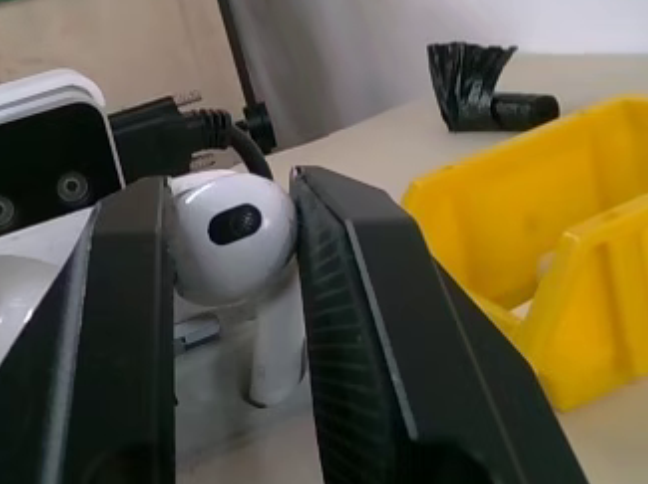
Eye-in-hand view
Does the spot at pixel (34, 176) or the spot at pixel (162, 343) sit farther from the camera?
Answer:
spot at pixel (34, 176)
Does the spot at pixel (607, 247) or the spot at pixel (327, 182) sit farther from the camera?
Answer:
spot at pixel (607, 247)
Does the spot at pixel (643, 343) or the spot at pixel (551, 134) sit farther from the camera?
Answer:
spot at pixel (551, 134)
